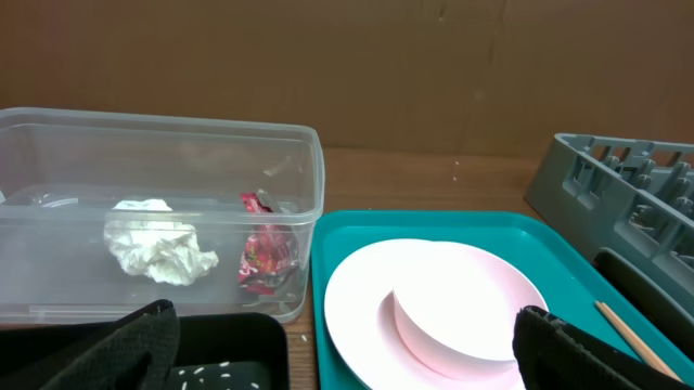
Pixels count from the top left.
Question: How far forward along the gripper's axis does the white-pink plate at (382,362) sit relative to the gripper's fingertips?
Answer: 107 mm

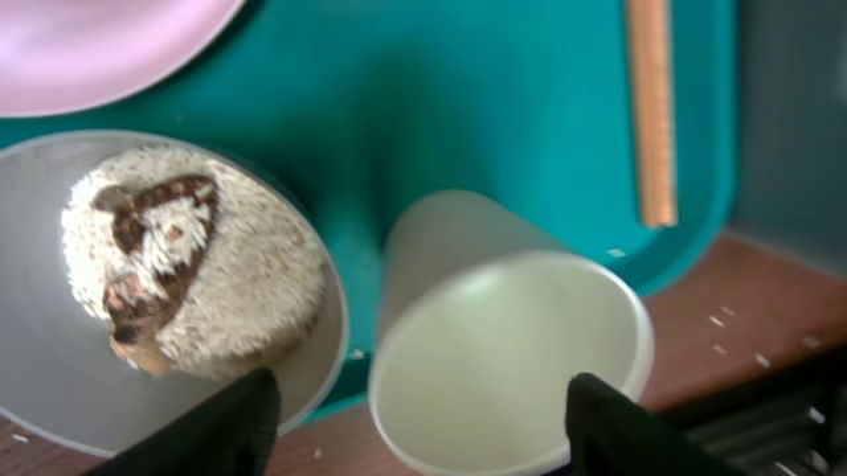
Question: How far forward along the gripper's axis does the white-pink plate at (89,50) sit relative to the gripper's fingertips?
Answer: 71 mm

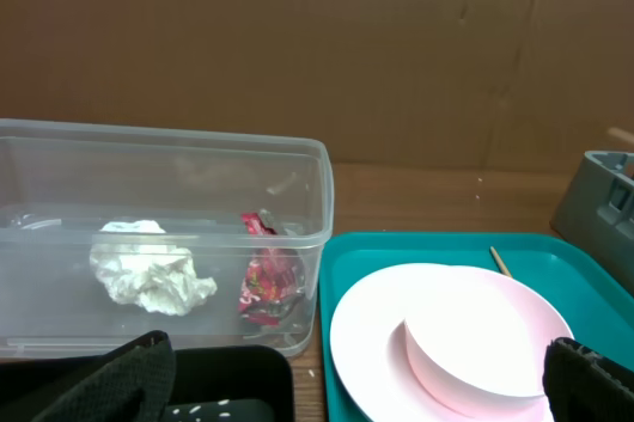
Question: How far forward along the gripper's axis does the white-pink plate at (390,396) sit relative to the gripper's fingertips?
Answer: 109 mm

